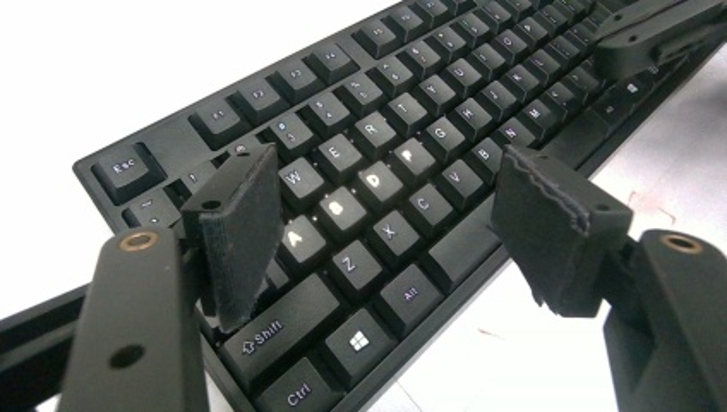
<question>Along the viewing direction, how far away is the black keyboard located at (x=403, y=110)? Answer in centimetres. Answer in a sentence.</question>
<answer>Seen from the camera, the black keyboard located at (x=403, y=110) lies at a depth of 15.9 cm.</answer>
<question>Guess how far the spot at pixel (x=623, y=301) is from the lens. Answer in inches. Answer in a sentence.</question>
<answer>The distance from the camera to the spot at pixel (x=623, y=301) is 2.9 in.</answer>
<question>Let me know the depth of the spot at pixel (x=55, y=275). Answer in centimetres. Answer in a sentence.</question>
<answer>The distance between the lens and the spot at pixel (x=55, y=275) is 13.2 cm.</answer>
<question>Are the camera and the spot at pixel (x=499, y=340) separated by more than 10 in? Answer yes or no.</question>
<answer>No</answer>
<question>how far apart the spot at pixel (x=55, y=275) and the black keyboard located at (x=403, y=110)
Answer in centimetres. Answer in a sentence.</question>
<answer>The distance from the spot at pixel (x=55, y=275) to the black keyboard located at (x=403, y=110) is 14.5 cm.</answer>
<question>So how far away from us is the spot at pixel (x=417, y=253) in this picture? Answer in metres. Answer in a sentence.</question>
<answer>The estimated depth of the spot at pixel (x=417, y=253) from the camera is 0.139 m.</answer>
